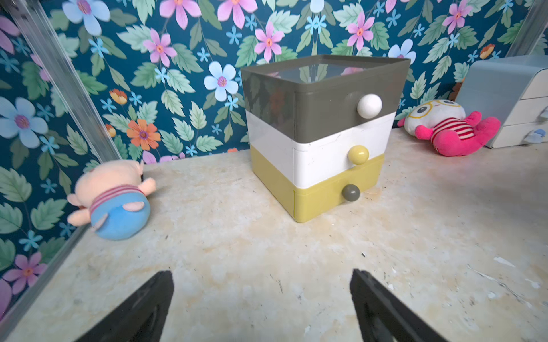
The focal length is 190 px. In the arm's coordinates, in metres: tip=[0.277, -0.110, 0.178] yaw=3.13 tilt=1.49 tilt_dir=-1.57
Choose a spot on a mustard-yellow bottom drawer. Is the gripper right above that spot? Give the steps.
Mustard-yellow bottom drawer: at (309, 202)
Where the gripper would land: below the image
Gap right in the image ≈ 0.063 m
Gap up in the image ≈ 0.183 m
Image right, in the arm's axes = (cos(yaw), sin(yaw)) = (cos(3.13), sin(3.13)) = (-1.000, 0.012)
Image up, in the arm's axes = (-sin(yaw), cos(yaw)) = (-0.012, -1.000)
Move = gap right × image right + gap up × image up = 0.063 × (-1.000, 0.012) + 0.183 × (-0.012, -1.000) = (-0.065, -0.182) m
Target = tip + move = (0.277, -0.110) + (-0.065, -0.182) = (0.212, -0.292) m
Length of the move = √((-0.065)² + (-0.182)²) = 0.193 m
Lined up (within 0.02 m)? 0.193 ≥ 0.02, so no
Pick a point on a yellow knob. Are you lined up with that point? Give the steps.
Yellow knob: at (358, 153)
Where the gripper would land: below the image
Gap right in the image ≈ 0.136 m
Gap up in the image ≈ 0.201 m
Image right, in the arm's axes = (cos(yaw), sin(yaw)) = (cos(3.13), sin(3.13)) = (-1.000, 0.012)
Image up, in the arm's axes = (-sin(yaw), cos(yaw)) = (-0.012, -1.000)
Move = gap right × image right + gap up × image up = 0.136 × (-1.000, 0.012) + 0.201 × (-0.012, -1.000) = (-0.138, -0.199) m
Target = tip + move = (0.277, -0.110) + (-0.138, -0.199) = (0.139, -0.309) m
Length of the move = √((-0.138)² + (-0.199)²) = 0.242 m
Lined up (within 0.02 m)? 0.242 ≥ 0.02, so no
